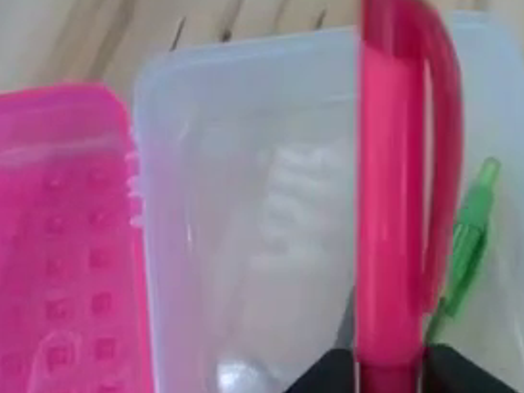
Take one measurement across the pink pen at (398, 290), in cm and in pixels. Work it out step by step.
Actual span ≈ 1.5 cm
Edge pixels: (356, 290), (441, 291)
Span in pixels = sqrt((441 - 356)^2 + (291 - 290)^2) = 85 px
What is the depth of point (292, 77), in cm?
22.5
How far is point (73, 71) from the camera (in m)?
0.26
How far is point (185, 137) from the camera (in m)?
0.23
